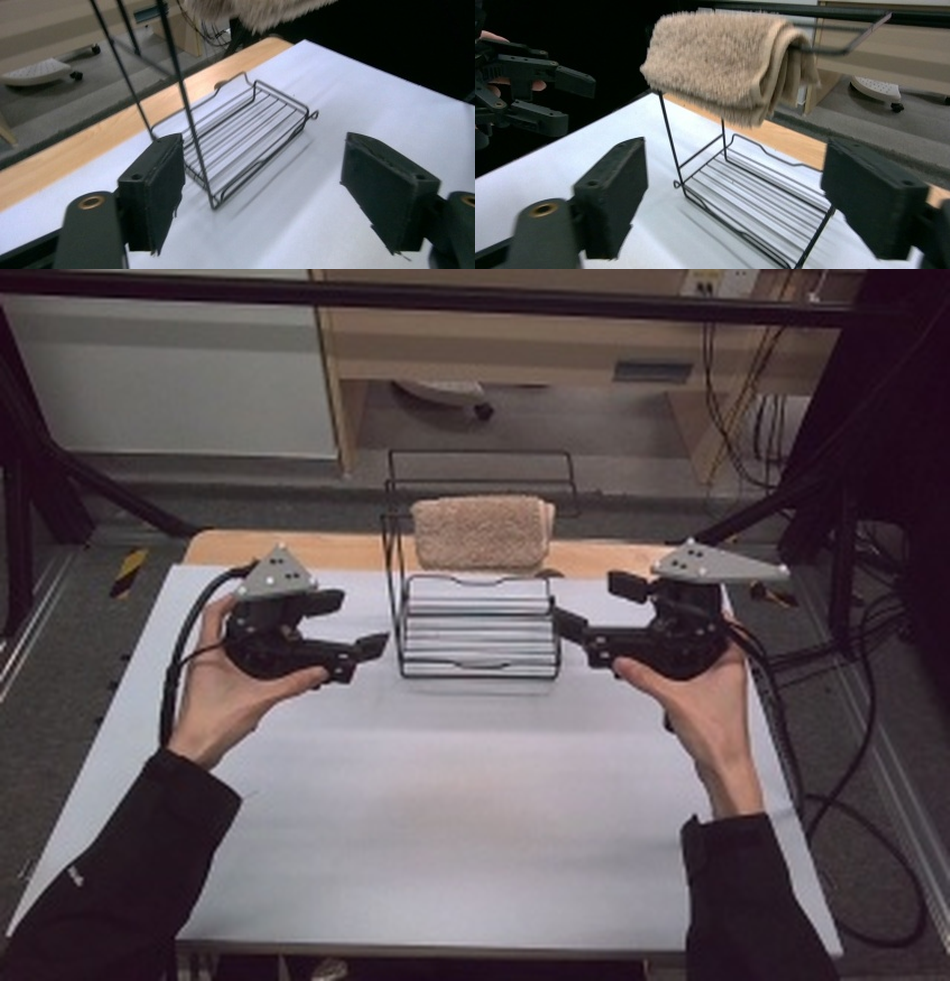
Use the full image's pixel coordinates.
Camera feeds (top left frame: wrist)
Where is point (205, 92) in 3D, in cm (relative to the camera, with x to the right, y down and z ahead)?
(-6.5, -8.5, 49.3)

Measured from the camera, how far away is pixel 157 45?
72.70 inches

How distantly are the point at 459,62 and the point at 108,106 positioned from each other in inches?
64.14

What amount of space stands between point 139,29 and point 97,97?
2.915 ft

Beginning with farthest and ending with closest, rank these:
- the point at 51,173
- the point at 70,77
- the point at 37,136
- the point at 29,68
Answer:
the point at 70,77
the point at 29,68
the point at 37,136
the point at 51,173

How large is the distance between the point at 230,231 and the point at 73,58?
1936 millimetres

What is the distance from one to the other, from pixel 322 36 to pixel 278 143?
3.721 ft

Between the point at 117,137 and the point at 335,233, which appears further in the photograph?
the point at 117,137

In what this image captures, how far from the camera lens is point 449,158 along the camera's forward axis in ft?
1.153

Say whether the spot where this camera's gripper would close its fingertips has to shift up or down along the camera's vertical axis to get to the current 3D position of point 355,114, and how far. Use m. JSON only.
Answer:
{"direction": "up", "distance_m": 0.042}

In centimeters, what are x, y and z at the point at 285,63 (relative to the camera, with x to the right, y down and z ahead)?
(10.3, -15.6, 53.2)

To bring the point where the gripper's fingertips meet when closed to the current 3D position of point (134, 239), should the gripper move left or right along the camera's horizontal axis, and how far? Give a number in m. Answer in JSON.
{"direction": "left", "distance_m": 0.040}

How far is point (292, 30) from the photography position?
4.741 feet

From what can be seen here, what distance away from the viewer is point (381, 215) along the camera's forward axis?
0.077 meters

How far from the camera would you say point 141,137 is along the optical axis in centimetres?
38.6

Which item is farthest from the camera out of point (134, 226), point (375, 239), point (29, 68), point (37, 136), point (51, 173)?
point (29, 68)

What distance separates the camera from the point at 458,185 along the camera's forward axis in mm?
320

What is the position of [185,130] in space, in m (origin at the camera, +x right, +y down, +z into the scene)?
(-0.085, -0.007, 0.395)

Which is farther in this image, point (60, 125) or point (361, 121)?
point (60, 125)

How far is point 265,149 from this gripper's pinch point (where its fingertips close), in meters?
0.256

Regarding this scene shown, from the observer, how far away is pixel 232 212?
0.980 feet

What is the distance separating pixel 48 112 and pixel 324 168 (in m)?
1.543

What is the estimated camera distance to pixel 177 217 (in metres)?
0.295

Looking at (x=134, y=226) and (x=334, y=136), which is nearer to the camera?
(x=134, y=226)

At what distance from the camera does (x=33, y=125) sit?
4.166 feet

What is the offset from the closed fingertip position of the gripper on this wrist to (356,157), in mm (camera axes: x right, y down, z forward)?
(33, 1, -27)

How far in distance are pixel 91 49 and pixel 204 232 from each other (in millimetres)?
1979
